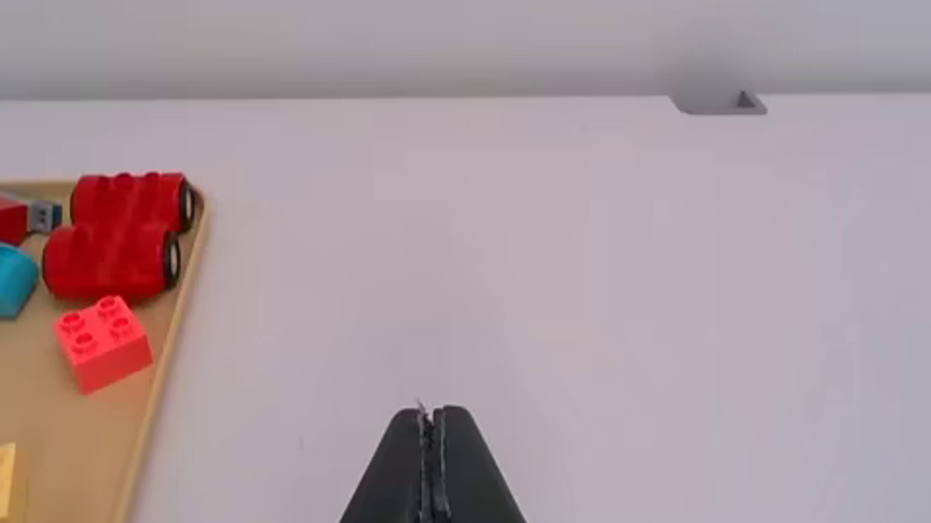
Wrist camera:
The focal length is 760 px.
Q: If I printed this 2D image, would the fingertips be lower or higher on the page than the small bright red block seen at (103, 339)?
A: The fingertips are lower in the 2D image.
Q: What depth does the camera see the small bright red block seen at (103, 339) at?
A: Close to 0.331 meters.
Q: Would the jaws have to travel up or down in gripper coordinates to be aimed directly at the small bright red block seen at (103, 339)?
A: For pointing at the small bright red block seen at (103, 339), the required vertical shift in the gripper's own frame is down.
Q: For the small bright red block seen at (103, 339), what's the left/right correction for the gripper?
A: Roughly 0.139 meters left for the small bright red block seen at (103, 339).
